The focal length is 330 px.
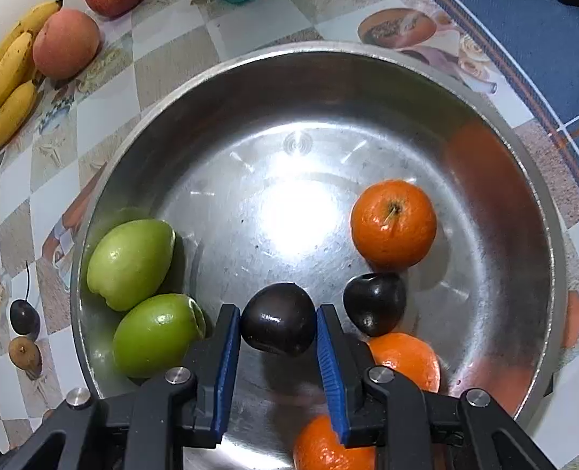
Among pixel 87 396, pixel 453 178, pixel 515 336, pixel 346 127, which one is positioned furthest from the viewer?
pixel 346 127

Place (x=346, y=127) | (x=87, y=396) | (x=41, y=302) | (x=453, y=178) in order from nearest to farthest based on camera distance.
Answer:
1. (x=87, y=396)
2. (x=453, y=178)
3. (x=346, y=127)
4. (x=41, y=302)

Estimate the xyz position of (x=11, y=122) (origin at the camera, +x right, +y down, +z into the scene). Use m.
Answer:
(-0.298, -0.122, 0.243)

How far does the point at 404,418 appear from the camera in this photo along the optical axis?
6.4cm

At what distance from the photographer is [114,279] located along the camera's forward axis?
0.137 m

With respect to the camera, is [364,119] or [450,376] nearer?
[450,376]

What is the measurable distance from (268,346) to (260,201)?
0.078 meters

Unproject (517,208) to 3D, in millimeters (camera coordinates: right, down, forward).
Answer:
(97, -11, 115)

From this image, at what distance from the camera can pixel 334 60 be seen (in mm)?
144

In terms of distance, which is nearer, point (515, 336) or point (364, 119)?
point (515, 336)

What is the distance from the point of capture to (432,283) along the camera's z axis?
0.140 metres

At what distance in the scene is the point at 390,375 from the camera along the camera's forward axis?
0.080 meters

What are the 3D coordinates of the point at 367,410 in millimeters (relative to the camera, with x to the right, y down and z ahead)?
(20, 44, 72)

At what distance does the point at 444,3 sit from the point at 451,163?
135mm

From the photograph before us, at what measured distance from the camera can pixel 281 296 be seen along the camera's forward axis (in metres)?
0.122

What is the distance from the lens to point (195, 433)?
6.4 centimetres

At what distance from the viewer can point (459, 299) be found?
5.27 inches

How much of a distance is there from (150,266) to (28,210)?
0.588ft

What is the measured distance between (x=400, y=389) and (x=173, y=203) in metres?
0.153

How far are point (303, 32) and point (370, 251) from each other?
15.5 cm

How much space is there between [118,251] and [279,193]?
0.281ft

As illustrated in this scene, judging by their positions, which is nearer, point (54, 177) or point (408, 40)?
point (408, 40)

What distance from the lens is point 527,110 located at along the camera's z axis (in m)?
0.142
